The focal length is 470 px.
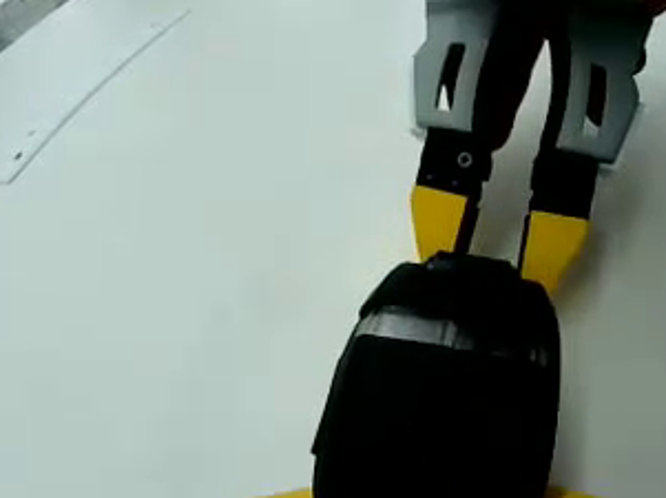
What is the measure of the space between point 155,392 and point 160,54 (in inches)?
14.53

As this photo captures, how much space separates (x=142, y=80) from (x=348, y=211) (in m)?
0.287

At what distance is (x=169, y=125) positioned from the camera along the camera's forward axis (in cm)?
32.4

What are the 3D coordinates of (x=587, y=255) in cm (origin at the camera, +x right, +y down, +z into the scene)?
(11.7, 0.2, 19.4)

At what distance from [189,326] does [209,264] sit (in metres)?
0.035

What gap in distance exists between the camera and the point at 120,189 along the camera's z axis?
0.285 metres

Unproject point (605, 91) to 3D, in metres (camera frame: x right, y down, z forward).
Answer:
(0.095, -0.059, 0.142)

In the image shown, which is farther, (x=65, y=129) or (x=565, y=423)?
(x=65, y=129)

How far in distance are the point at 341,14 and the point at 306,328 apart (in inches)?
12.92

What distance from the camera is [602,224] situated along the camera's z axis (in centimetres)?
20.2

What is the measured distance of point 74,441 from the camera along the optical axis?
0.176 meters

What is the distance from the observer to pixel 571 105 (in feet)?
0.477

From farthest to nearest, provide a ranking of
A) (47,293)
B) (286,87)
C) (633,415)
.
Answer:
(286,87)
(47,293)
(633,415)

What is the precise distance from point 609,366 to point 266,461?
14.0 centimetres

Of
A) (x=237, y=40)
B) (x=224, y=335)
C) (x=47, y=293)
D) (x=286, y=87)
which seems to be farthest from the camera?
(x=237, y=40)

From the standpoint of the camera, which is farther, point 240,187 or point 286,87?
point 286,87

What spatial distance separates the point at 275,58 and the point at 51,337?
263mm

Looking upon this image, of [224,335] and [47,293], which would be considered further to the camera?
[47,293]

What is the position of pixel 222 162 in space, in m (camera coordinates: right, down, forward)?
(-0.068, -0.052, 0.277)

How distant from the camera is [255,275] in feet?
0.701

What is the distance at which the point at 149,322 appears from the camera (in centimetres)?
20.9

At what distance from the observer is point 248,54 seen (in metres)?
0.376

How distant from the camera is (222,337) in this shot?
196 millimetres
